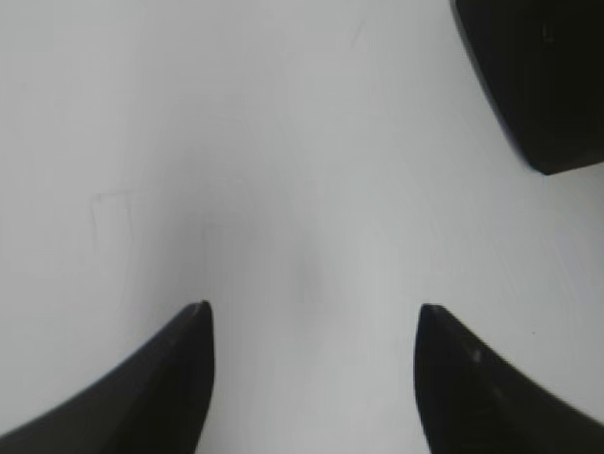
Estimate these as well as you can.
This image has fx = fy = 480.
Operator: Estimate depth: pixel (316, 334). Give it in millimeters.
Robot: Approx. 338 mm.
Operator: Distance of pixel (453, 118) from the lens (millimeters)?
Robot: Approx. 342 mm.
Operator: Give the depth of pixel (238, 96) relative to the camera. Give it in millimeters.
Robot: Approx. 355 mm.
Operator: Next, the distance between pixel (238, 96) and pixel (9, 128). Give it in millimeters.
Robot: Approx. 175 mm.
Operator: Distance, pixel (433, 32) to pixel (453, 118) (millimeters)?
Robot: Approx. 66 mm.
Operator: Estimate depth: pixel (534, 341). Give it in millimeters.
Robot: Approx. 327 mm.
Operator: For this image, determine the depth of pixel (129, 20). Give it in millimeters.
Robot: Approx. 365 mm.
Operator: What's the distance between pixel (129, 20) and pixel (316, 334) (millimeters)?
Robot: Approx. 274 mm.
